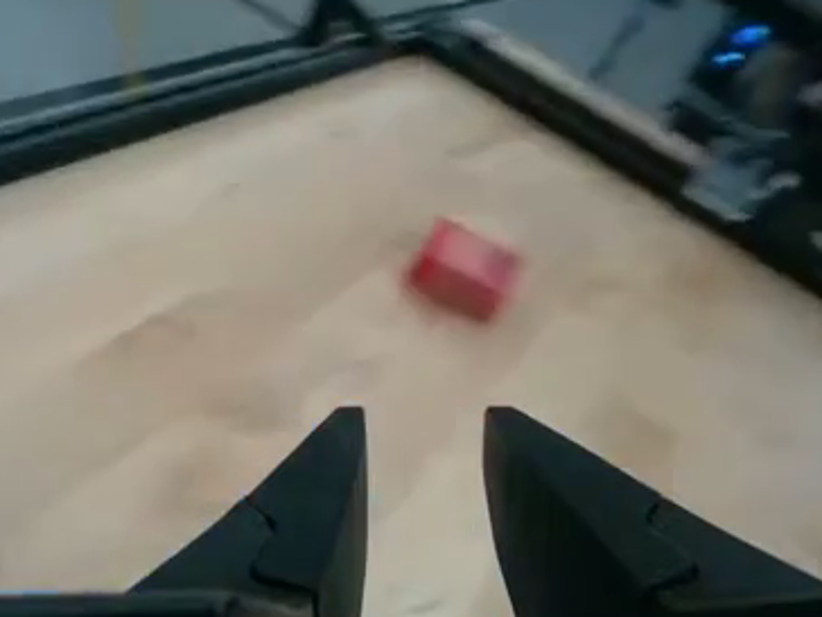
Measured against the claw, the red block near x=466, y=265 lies right.
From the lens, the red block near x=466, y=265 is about 411 millimeters away.
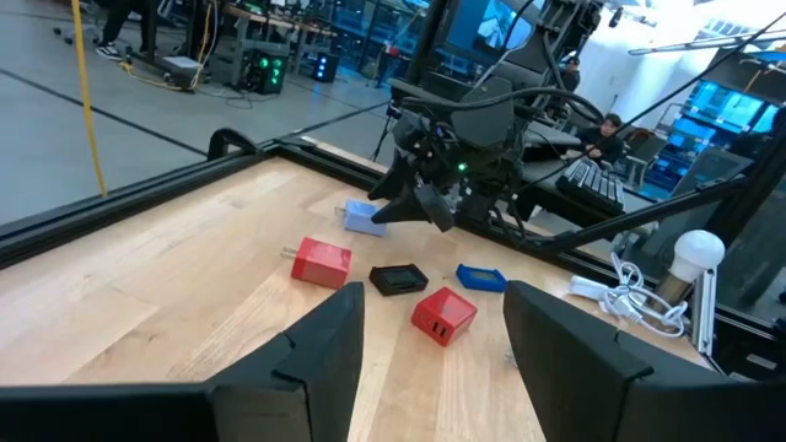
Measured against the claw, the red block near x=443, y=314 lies right.
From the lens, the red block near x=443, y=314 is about 395 millimeters away.
